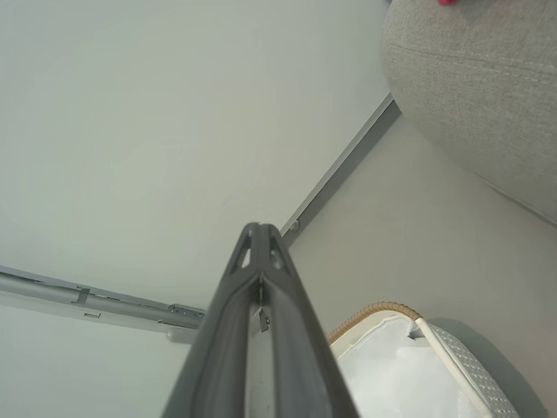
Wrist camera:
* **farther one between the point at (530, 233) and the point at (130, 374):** the point at (130, 374)
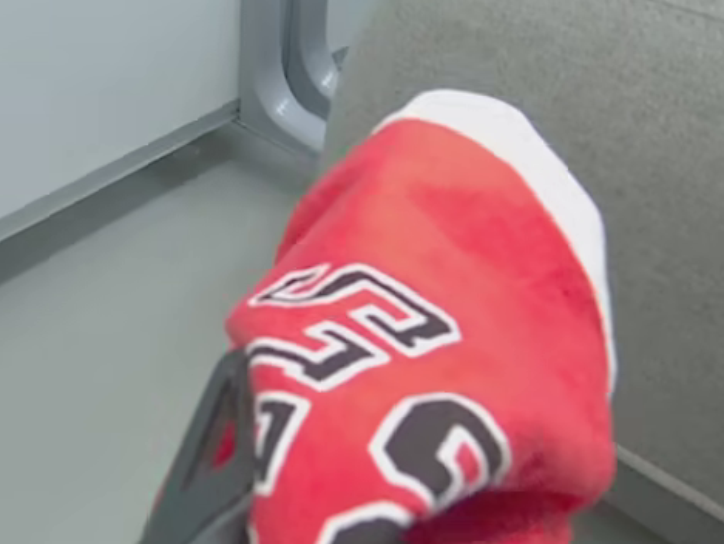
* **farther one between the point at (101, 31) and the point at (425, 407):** the point at (101, 31)
